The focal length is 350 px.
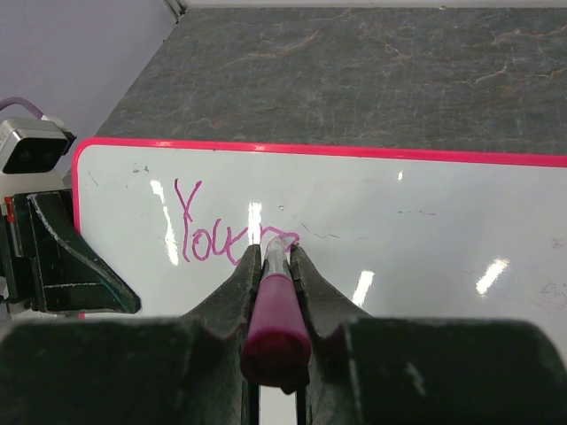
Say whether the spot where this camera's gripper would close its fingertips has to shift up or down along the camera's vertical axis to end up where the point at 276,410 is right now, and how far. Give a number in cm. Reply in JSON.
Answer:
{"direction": "down", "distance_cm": 12.2}

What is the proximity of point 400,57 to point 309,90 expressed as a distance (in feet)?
0.43

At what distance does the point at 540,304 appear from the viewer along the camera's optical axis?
176 mm

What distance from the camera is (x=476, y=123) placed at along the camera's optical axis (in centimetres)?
39.1

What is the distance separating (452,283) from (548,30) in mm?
408

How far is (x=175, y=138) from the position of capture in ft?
1.82

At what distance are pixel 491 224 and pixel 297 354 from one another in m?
0.15

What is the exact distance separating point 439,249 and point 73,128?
71.8 centimetres

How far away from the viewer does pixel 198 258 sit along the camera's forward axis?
251mm

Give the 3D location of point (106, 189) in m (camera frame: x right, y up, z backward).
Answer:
(-0.139, 0.019, -0.274)

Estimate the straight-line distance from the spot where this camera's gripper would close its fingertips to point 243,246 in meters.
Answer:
0.09

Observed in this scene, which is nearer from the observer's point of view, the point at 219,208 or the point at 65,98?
the point at 219,208

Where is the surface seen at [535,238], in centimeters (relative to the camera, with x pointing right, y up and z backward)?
(12.9, -1.3, -17.4)

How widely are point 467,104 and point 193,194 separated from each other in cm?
34.3

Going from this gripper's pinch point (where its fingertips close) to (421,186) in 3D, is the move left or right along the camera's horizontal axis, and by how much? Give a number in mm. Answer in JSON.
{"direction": "right", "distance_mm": 79}

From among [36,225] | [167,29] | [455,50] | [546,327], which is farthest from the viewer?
[167,29]

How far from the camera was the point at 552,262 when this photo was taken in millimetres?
173

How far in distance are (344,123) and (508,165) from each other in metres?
0.30

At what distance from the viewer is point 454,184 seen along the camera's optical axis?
0.18 metres

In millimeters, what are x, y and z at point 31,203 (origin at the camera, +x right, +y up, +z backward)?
(-199, 8, -272)

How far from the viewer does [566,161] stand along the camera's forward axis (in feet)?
0.54

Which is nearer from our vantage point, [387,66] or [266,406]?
[266,406]

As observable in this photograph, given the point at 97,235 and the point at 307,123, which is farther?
the point at 307,123

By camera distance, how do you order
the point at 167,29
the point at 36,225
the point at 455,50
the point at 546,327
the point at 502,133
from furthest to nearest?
the point at 167,29
the point at 455,50
the point at 502,133
the point at 36,225
the point at 546,327

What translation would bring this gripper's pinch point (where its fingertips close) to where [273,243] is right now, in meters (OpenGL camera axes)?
(-0.003, -0.001, -0.069)

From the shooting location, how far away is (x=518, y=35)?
42.3 cm

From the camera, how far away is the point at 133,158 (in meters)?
0.26
